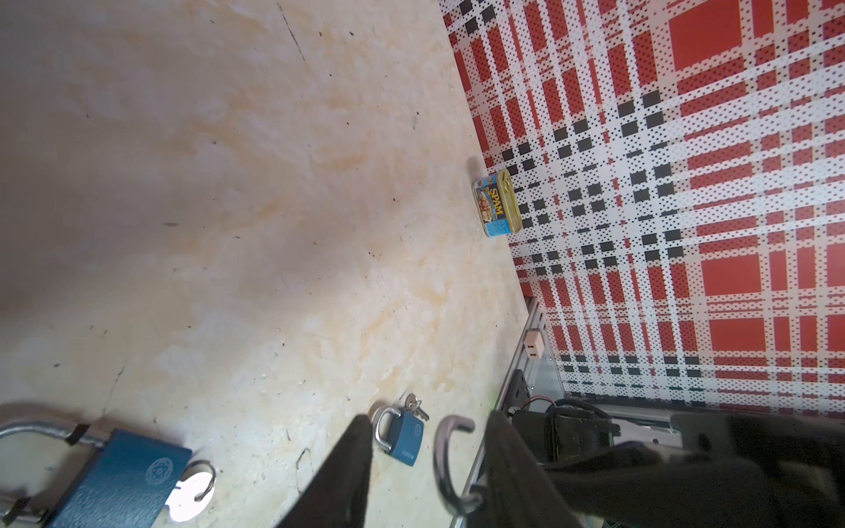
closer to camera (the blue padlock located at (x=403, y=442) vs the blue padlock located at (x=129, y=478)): the blue padlock located at (x=129, y=478)
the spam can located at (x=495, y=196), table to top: 1.9 inches
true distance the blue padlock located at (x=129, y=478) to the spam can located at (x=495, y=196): 18.3 inches
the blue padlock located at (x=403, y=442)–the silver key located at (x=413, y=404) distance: 1.5 inches
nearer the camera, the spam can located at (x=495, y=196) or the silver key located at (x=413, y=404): the silver key
